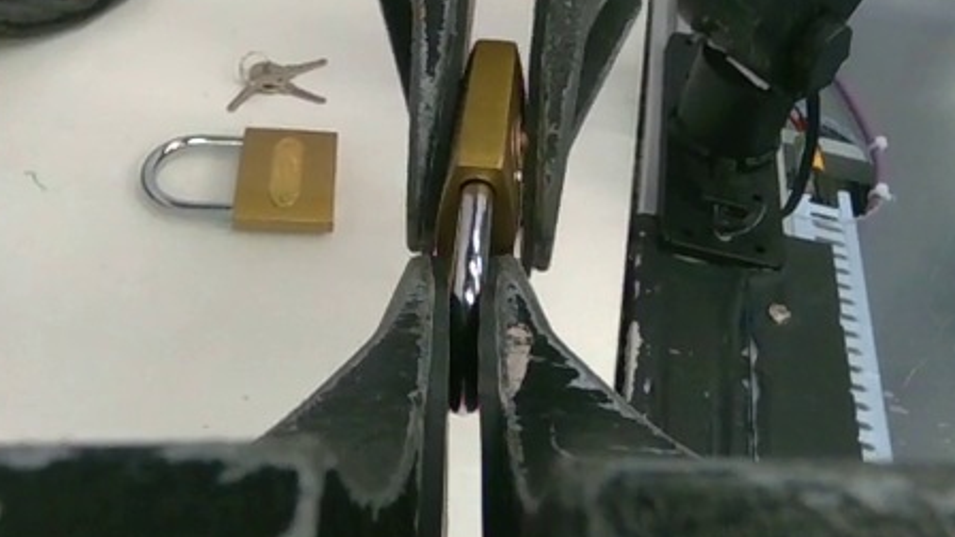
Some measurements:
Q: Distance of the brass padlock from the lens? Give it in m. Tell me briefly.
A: Close to 0.466 meters.
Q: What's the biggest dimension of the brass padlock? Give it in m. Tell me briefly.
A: close to 0.100 meters
